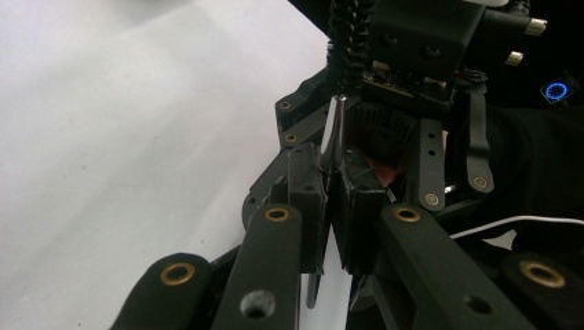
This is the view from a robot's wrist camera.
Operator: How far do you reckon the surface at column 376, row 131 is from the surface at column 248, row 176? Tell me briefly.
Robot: Approximately 4 in.
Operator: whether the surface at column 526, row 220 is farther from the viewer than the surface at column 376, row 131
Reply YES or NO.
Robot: YES
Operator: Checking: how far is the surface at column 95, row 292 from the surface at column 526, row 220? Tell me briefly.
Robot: ~12 in
